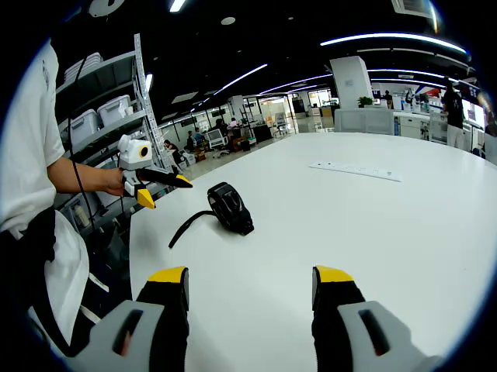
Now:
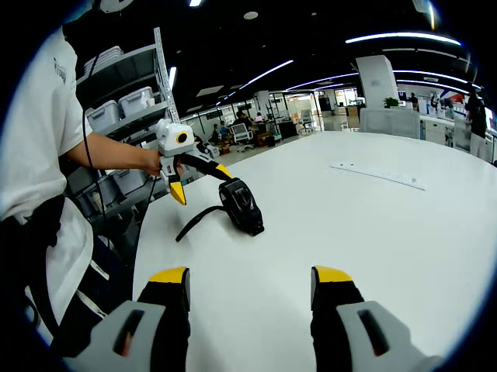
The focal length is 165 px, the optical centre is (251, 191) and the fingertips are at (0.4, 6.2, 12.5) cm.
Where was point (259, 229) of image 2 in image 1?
[249, 229]
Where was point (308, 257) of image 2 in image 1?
[302, 257]
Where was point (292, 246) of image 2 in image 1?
[283, 242]
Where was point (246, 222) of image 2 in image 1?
[237, 223]
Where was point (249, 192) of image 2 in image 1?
[237, 195]
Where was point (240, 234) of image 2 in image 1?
[231, 235]
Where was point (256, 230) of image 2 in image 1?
[247, 230]
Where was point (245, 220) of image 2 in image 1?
[236, 221]
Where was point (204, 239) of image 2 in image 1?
[197, 242]
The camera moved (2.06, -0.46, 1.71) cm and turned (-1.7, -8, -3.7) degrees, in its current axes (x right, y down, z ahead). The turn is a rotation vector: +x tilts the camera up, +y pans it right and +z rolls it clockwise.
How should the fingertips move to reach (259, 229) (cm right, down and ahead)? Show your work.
Match in image 1: (249, 229)
Lens distortion: small
Corrected for the turn = (249, 229) rotated by (1.7, 8, 3.7) degrees = (270, 225)
Shift in x = 270 - 259 = 11 px
Pixels from centre = 270 - 251 = 19 px
Depth = (focal length * move right - pixels from centre * move ahead) / shift = (165 * 2.06 - 19 * 1.71) / 11 = (339.9 - 32.49) / 11 = 307.41 / 11 = 27.9 cm
Right of the camera ≈ 1.3 cm
Down from the camera ≈ 6.7 cm
From the fingertips = (right, down, depth) - fingertips = (1.3, 6.7, 27.9) - (0.4, 6.2, 12.5) = (0.9, 0.5, 15.4) cm
Would closing now pinch that exact spot? no
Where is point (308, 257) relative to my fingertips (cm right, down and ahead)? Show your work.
Match in image 1: (302, 257)
Lens distortion: too large to triangulate
Depth by eye ≈ 19.8 cm
Right of the camera ≈ 7.6 cm
Down from the camera ≈ 8.9 cm
From the fingertips = (right, down, depth) - fingertips = (7.6, 8.9, 19.8) - (0.4, 6.2, 12.5) = (7.2, 2.7, 7.3) cm
Would closing now pinch that exact spot? no
